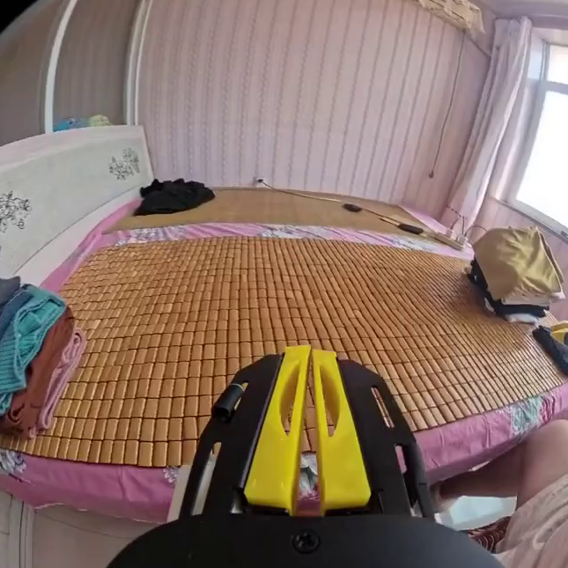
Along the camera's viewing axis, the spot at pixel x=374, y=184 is 2.76 m out.
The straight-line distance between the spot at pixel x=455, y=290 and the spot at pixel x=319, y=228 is 0.90 m.
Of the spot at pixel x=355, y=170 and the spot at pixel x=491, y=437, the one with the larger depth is the spot at pixel x=355, y=170.
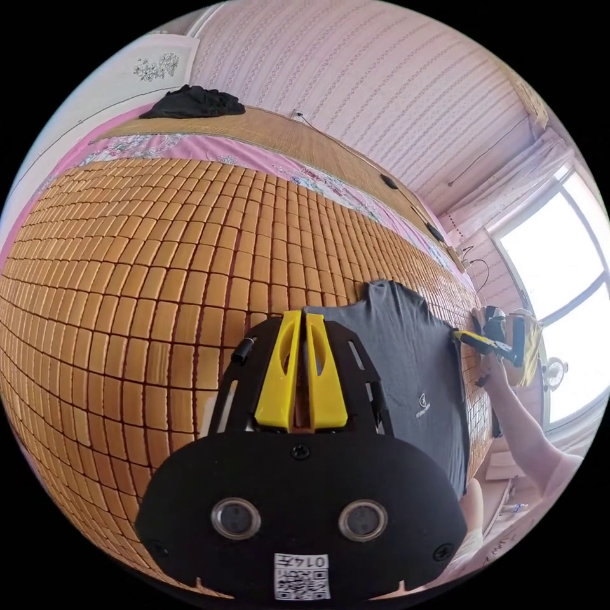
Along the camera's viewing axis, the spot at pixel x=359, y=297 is 0.38 m out.
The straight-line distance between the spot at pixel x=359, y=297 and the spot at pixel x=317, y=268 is 0.11 m.
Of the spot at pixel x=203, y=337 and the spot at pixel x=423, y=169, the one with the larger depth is the spot at pixel x=423, y=169.
